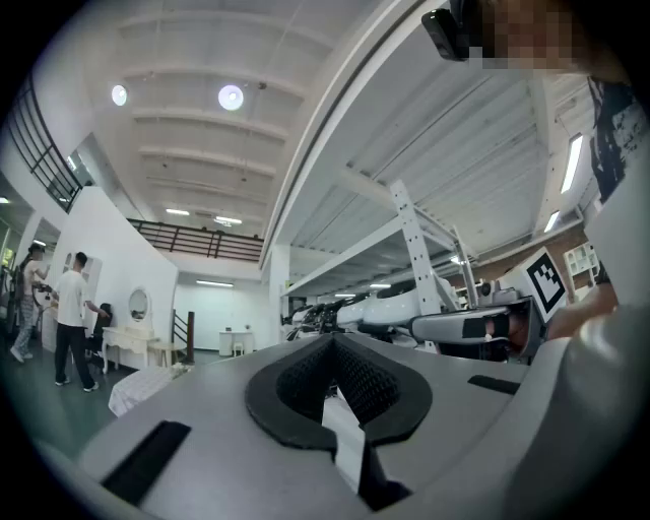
- The spot at pixel x=348, y=265 vs the spot at pixel x=224, y=352: is the first one farther from the camera?
- No.
- the spot at pixel x=384, y=207 vs the spot at pixel x=369, y=133, which is further away
- Of the spot at pixel x=384, y=207 and the spot at pixel x=369, y=133, the one sitting further away is the spot at pixel x=384, y=207.
- am i right that the spot at pixel x=375, y=123 is further from camera than the spot at pixel x=271, y=157
- No.
